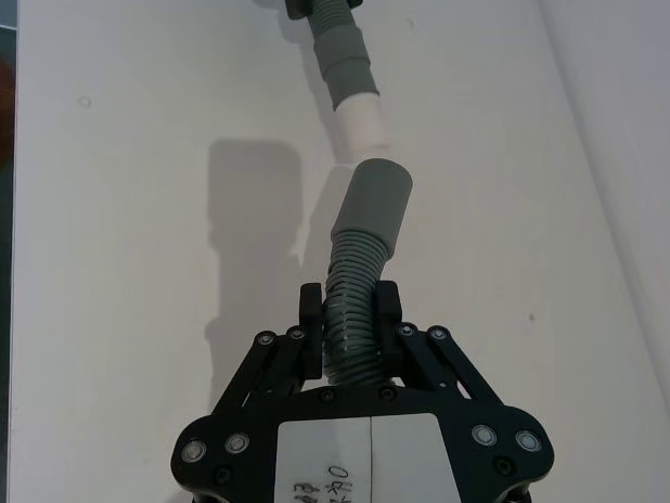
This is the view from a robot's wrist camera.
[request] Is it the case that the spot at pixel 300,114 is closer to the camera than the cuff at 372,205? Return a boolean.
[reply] false
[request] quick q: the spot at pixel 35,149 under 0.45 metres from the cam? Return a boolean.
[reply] true
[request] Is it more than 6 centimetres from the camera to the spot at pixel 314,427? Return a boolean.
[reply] true
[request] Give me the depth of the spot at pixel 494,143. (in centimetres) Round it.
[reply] 37 centimetres
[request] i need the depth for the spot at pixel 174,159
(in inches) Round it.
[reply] 9 inches
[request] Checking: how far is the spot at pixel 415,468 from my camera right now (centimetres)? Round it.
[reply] 10 centimetres
